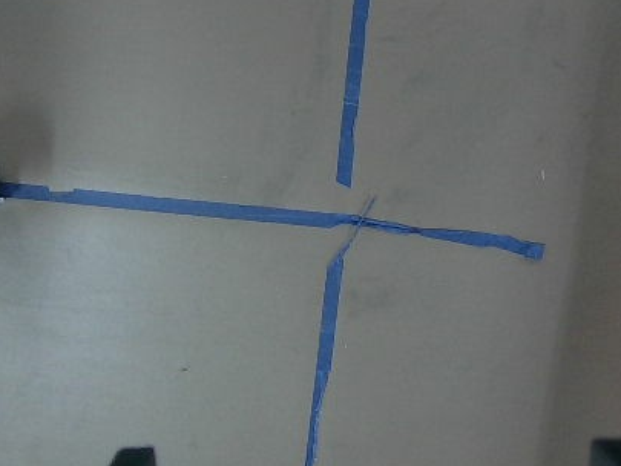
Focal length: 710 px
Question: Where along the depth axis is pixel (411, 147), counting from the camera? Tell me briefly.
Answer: I'd estimate 45.6 cm.

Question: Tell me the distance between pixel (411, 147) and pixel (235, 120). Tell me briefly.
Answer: roughly 11.4 cm

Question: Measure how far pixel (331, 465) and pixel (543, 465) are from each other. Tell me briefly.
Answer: I get 14.4 cm.

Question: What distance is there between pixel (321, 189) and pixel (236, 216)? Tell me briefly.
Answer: My estimate is 5.8 cm.

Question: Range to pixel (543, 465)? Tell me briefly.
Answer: Looks like 48.8 cm.

